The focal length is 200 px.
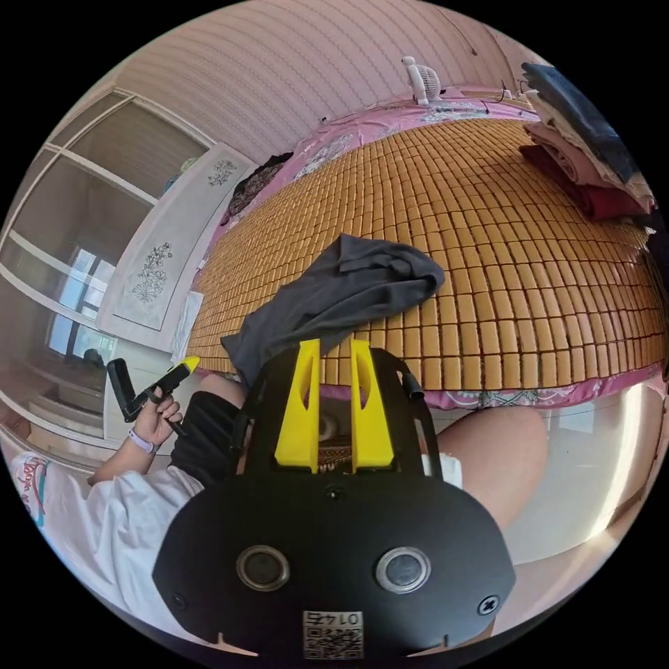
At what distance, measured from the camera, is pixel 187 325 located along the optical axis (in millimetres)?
794

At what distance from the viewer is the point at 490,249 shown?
206mm

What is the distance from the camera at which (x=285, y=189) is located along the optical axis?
0.719m

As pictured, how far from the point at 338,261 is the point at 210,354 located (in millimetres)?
504

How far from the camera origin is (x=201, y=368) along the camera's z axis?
0.616m

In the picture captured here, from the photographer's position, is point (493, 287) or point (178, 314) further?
point (178, 314)

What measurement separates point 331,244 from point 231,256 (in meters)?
0.634

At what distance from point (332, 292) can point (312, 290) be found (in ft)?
0.161

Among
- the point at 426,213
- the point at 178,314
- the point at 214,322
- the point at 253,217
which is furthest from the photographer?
the point at 178,314

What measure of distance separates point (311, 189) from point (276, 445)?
29.98 inches

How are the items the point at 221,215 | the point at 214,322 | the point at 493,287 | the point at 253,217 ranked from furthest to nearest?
the point at 221,215, the point at 253,217, the point at 214,322, the point at 493,287

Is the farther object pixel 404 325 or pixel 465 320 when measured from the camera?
pixel 404 325

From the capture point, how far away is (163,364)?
1027 millimetres

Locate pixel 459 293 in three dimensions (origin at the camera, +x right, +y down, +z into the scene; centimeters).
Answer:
(16.7, -6.1, 22.0)

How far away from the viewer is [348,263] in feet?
1.059

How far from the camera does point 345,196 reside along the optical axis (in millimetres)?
441

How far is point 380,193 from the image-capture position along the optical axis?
1.225 feet

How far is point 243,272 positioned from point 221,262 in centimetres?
37.4

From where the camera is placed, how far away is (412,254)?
25.4 centimetres

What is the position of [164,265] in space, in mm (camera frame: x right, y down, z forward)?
(-1090, -484, 934)

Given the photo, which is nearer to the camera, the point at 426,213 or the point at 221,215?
the point at 426,213

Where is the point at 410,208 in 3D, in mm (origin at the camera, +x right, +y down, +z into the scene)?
(149, -250, 304)

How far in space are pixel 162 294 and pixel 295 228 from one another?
3.453 ft
